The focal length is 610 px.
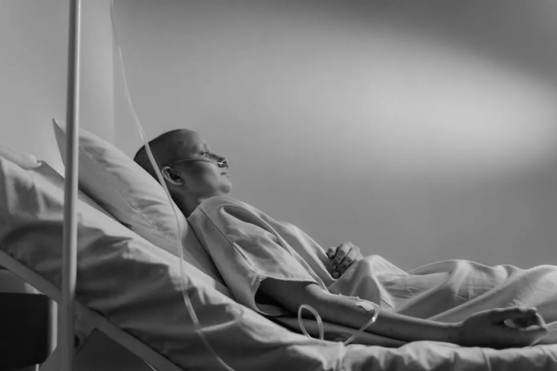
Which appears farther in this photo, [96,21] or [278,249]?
[96,21]

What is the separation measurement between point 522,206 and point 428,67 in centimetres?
70

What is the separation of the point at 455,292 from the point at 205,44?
161cm

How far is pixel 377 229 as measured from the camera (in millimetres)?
2436

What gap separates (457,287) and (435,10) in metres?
1.77

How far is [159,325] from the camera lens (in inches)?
31.7

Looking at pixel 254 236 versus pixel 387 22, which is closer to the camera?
pixel 254 236

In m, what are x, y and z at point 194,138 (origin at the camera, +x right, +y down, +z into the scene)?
(-0.23, -0.13, 1.67)

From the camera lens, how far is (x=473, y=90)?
2.60 metres

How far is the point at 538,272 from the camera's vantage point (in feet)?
3.81

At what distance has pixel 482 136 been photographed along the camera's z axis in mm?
2586

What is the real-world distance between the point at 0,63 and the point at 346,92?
1.49 m

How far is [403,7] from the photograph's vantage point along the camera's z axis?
2.62 meters

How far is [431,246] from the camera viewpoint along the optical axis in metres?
2.45

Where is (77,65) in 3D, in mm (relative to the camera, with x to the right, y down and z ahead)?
(-267, -160, 814)

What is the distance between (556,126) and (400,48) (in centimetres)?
75

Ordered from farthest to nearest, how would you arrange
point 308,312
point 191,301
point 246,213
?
point 246,213 > point 308,312 > point 191,301

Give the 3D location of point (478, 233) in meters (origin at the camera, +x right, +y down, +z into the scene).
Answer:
(0.81, 0.19, 2.48)

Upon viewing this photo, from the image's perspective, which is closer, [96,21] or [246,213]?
[246,213]

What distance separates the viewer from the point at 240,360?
2.60 feet

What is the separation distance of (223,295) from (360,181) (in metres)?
1.66

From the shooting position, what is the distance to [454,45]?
103 inches

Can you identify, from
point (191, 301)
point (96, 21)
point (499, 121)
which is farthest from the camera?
point (499, 121)
